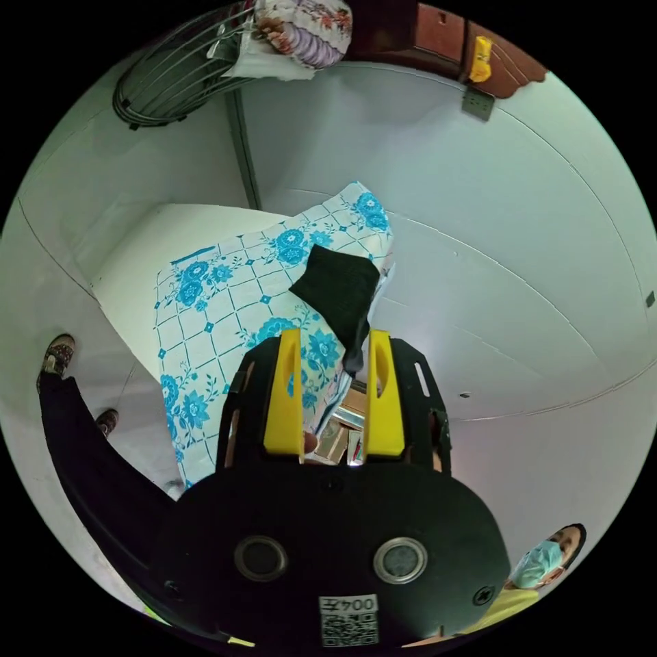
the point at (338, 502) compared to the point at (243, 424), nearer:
the point at (338, 502)
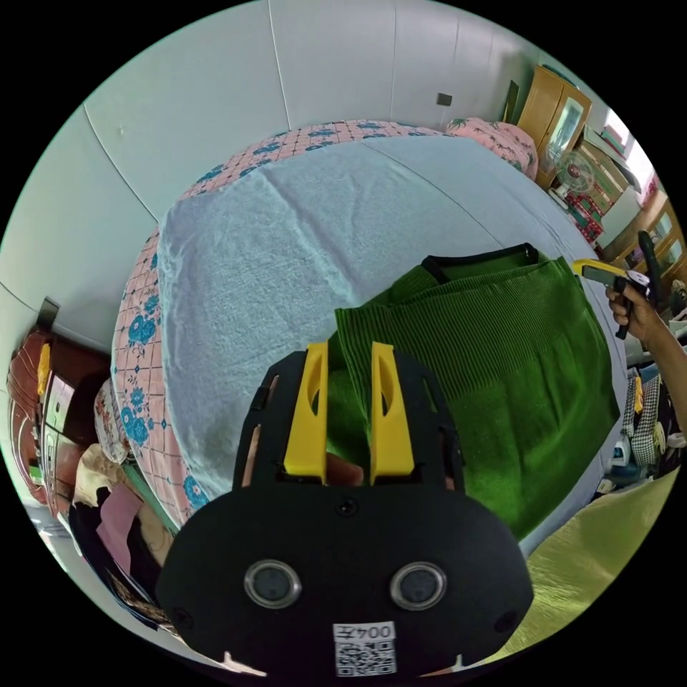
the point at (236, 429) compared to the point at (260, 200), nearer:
the point at (236, 429)
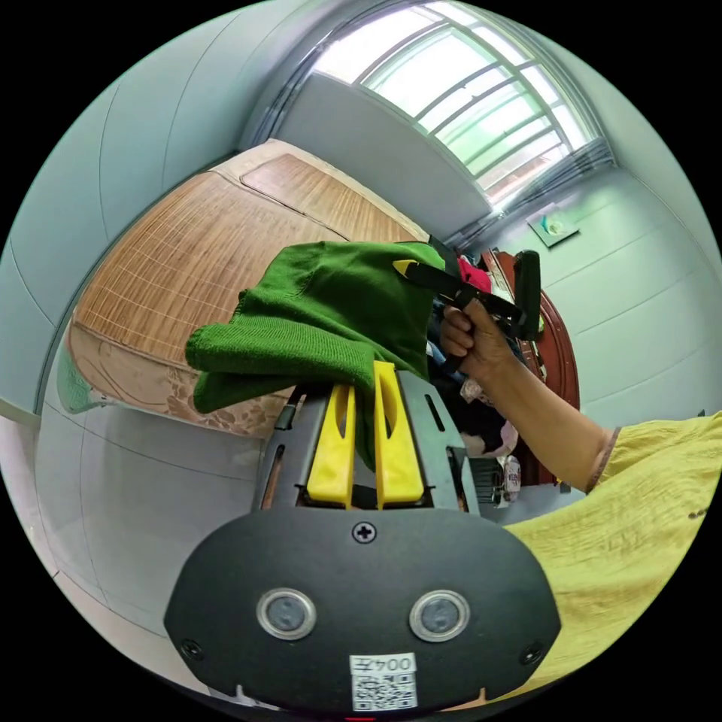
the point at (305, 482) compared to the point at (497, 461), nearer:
the point at (305, 482)
